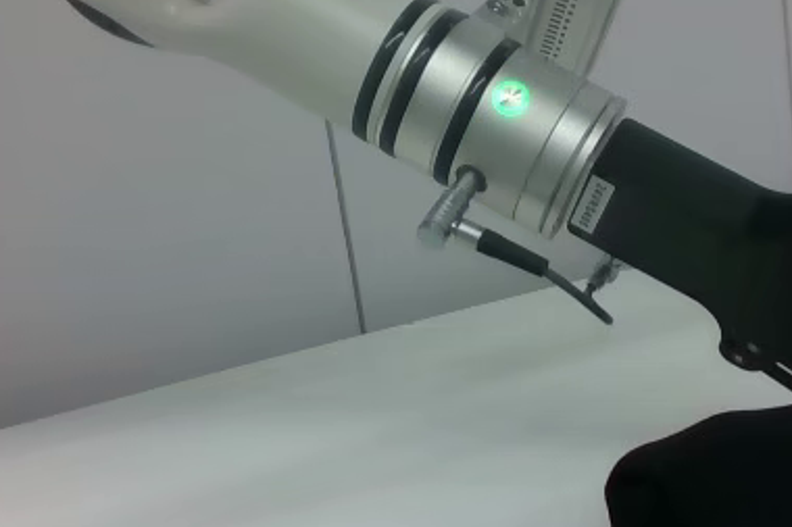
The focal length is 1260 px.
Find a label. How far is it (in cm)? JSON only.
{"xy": [601, 190], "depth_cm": 48.8}
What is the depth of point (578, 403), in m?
0.63
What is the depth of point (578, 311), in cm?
83.1
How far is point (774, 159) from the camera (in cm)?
105.9
